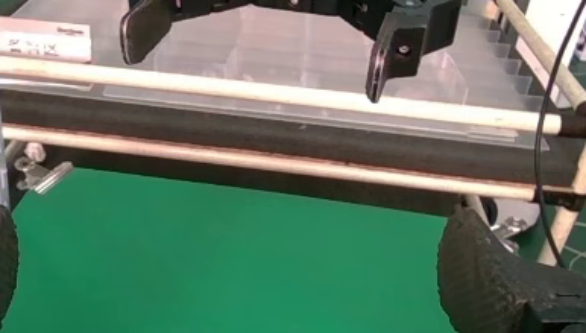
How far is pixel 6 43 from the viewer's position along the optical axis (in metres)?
1.060

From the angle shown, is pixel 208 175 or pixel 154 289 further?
pixel 208 175

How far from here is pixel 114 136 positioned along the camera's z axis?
3.358ft

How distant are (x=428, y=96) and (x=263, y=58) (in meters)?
0.299

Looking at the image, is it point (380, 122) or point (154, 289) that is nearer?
point (154, 289)

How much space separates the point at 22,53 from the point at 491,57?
33.84 inches

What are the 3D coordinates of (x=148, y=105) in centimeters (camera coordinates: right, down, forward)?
(-23.0, -9.6, 102.3)

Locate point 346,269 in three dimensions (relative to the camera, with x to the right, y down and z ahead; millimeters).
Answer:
(56, 113, 732)

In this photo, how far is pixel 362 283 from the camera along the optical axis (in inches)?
28.20

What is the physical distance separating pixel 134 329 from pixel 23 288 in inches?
4.95

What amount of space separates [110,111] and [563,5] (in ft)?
3.696

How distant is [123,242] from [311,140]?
15.49 inches

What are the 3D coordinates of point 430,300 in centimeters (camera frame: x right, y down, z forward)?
(14.0, 14.0, 70.9)

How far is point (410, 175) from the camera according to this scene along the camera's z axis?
1023 millimetres

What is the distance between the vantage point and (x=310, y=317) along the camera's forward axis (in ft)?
2.180

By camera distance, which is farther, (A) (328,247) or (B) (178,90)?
(B) (178,90)

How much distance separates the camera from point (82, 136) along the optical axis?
3.341 ft

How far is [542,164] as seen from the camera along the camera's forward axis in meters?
1.034

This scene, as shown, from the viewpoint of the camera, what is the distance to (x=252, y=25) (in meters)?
1.354

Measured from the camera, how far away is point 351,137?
3.358 feet

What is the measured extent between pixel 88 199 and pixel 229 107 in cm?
33.5
